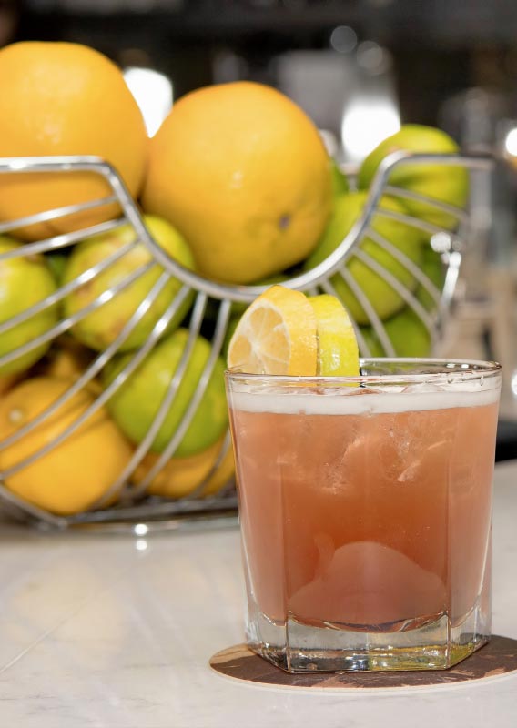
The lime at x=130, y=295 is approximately 5.3 cm in width.
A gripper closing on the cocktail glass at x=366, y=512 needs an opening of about 7.9 cm.
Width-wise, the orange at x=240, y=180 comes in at 8.5 cm.
